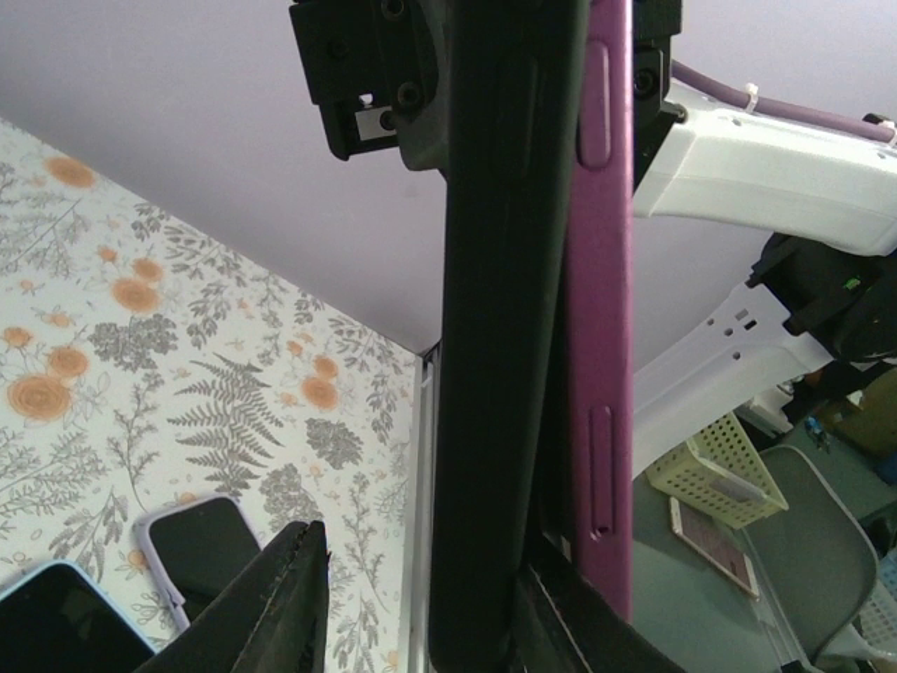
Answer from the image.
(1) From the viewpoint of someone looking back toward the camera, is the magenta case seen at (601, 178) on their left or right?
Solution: left
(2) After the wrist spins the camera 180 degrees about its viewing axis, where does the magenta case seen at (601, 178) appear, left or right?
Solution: left
